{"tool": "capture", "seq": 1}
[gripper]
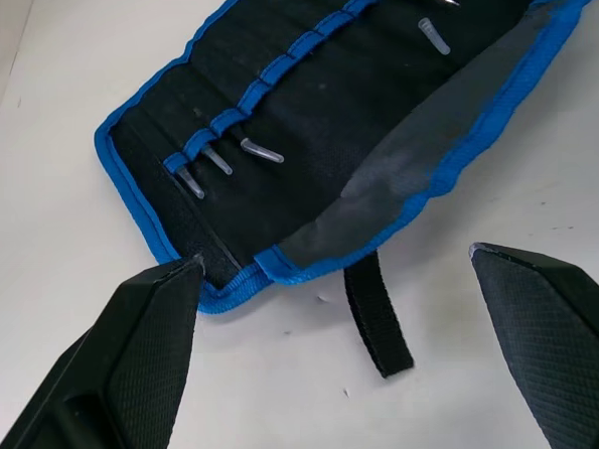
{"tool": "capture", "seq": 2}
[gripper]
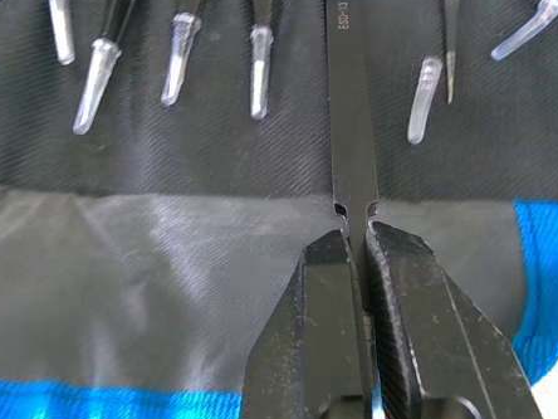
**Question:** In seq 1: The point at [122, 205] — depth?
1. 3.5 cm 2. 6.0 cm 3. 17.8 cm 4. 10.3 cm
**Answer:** 3

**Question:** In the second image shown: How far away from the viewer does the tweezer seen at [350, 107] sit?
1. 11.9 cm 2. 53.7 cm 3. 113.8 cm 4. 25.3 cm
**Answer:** 1

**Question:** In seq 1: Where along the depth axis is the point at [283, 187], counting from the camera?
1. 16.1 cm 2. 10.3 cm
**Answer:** 1

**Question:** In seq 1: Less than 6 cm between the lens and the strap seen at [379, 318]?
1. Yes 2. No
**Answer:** 2

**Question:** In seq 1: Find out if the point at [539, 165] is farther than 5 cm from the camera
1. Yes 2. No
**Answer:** 1

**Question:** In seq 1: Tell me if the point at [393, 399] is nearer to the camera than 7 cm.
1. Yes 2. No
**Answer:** 2

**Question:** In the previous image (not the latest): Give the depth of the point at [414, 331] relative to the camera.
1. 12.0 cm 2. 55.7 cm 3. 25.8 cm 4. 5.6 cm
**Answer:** 1

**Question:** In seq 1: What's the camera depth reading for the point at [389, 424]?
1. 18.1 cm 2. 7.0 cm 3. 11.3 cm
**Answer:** 3

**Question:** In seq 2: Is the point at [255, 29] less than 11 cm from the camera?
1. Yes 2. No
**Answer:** 2

